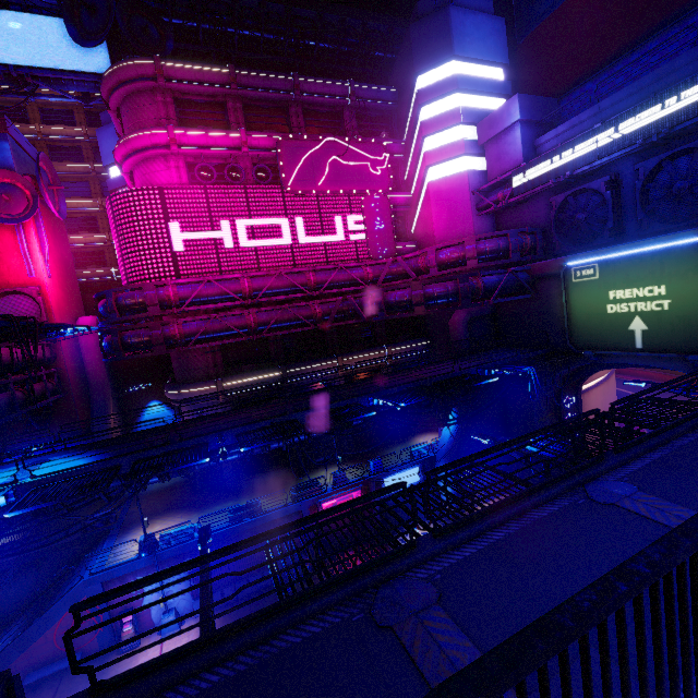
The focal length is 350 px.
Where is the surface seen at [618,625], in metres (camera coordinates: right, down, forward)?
(1.34, 1.37, 1.73)

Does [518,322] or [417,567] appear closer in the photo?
[417,567]

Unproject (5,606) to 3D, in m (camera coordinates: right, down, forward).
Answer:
(-23.08, 17.36, 23.48)

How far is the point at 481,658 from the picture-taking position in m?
1.45

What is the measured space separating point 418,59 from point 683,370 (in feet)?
99.0

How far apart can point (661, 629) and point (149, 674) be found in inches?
228

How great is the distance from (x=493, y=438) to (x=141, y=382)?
125ft

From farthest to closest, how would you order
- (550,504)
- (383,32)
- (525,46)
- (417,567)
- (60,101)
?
(60,101) → (383,32) → (525,46) → (550,504) → (417,567)

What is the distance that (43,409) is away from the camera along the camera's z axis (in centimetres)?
2956

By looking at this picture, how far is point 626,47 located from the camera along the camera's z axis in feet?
81.3

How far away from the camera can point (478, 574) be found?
5602 mm

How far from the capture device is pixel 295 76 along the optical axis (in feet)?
92.9

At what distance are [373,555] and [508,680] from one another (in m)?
27.4

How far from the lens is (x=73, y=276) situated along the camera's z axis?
3650 cm

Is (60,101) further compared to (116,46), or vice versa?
(60,101)

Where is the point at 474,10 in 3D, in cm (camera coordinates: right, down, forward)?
(1068, -2872, 2959)

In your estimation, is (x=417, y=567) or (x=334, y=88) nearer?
(x=417, y=567)

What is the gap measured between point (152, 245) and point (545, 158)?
1077 inches

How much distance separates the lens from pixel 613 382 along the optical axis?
34531mm

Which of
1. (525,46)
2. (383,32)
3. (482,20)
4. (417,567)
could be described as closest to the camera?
(417,567)

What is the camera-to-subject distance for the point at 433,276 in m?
28.5

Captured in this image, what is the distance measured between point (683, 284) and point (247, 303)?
1038 inches

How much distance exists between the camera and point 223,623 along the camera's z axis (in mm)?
21031
